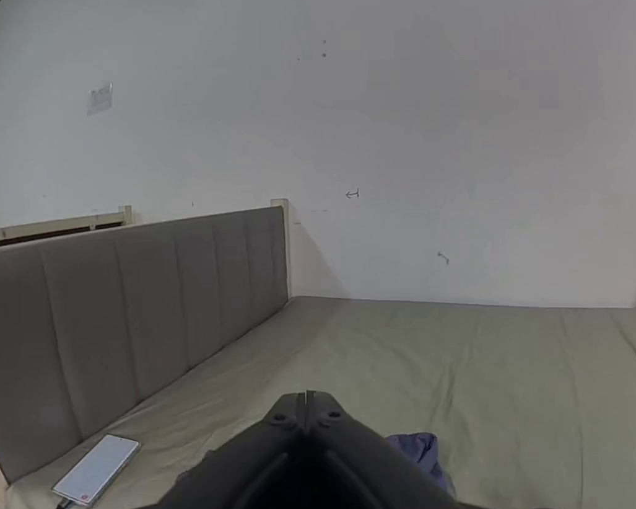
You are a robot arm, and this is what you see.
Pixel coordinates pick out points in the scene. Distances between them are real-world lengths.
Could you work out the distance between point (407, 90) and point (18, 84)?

Approximately 286.5cm

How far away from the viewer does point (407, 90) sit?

Approximately 114.4cm

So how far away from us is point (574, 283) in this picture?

Approximately 106.6cm

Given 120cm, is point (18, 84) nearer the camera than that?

No

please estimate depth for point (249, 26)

Approximately 127.1cm

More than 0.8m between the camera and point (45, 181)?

Yes

